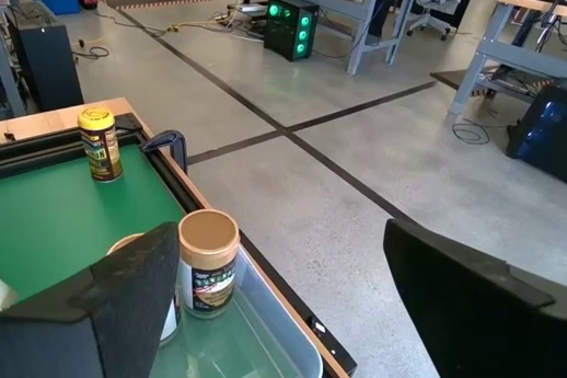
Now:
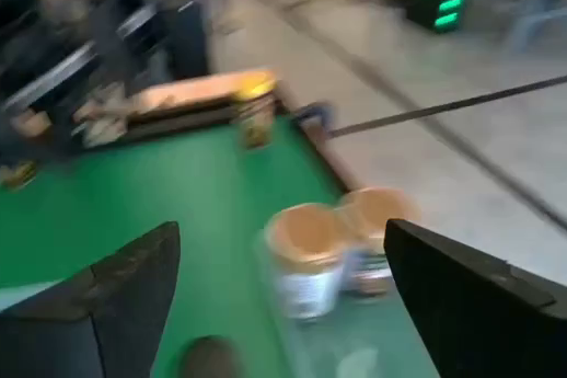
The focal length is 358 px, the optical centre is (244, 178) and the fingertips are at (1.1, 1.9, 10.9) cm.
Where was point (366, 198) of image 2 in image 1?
[186, 222]
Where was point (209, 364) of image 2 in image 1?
out of view
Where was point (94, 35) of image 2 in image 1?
out of view
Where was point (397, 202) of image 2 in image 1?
[230, 219]
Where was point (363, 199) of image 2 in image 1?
[184, 223]
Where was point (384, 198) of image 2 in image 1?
[214, 217]
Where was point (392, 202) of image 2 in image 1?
[223, 220]
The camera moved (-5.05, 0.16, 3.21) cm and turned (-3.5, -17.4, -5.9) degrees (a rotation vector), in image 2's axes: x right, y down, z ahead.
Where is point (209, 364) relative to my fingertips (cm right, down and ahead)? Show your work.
In image 1: out of view, so can't triangulate
Estimated depth ≈ 23.5 cm
Right of the camera = (x − centre x) × depth / focal length = (209 − 244) × 23.5 / 358 = -2.3 cm
Down from the camera = (y − centre y) × depth / focal length = (364 − 178) × 23.5 / 358 = 12.2 cm
Offset = (right, down, depth) − fingertips = (-2.3, 12.2, 23.5) − (1.1, 1.9, 10.9) = (-3.4, 10.3, 12.6) cm
Would closing now pinch that exact spot? no
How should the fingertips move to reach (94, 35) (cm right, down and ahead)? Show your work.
In image 1: out of view, so can't triangulate
Estimated depth ≈ 25.9 cm
Right of the camera ≈ -11.0 cm
Down from the camera ≈ -10.4 cm
Offset = (right, down, depth) − fingertips = (-11.0, -10.4, 25.9) − (1.1, 1.9, 10.9) = (-12.1, -12.3, 15.0) cm
Would closing now pinch that exact spot? no
